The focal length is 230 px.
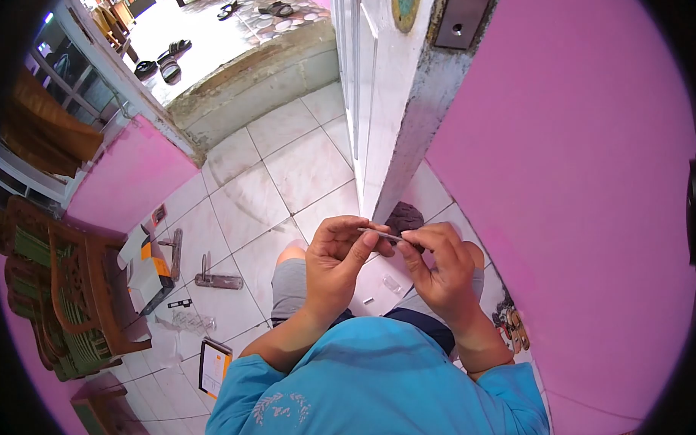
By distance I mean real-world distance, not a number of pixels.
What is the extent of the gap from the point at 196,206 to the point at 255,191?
0.316 meters

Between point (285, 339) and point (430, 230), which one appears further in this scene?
point (285, 339)

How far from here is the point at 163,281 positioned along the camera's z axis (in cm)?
73.9

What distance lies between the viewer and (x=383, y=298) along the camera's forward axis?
810 mm

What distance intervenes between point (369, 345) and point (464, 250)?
0.235 m

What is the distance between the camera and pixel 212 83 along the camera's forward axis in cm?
69.2

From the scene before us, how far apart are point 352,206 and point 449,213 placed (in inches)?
14.98

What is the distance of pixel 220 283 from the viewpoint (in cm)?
80.6

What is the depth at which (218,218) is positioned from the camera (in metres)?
0.888

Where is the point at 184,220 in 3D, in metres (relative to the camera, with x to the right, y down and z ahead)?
(-0.753, 0.018, 0.886)

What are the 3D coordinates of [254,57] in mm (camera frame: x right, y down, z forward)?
(-380, -644, 724)

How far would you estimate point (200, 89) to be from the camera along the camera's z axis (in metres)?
0.684

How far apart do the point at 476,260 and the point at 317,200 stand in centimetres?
60.1

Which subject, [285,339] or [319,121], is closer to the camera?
[285,339]

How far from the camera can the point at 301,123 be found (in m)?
0.992

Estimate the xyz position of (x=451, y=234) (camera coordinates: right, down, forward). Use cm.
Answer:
(11.0, 1.9, 23.1)

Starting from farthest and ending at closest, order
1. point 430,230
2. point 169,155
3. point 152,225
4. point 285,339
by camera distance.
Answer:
1. point 152,225
2. point 169,155
3. point 285,339
4. point 430,230

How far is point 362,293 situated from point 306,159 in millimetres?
571

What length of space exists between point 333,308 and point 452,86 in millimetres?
253

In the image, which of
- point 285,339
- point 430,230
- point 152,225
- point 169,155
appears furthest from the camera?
point 152,225

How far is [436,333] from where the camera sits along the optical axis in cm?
45.6

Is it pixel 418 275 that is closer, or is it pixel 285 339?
pixel 418 275

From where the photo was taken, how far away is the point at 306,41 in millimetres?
766
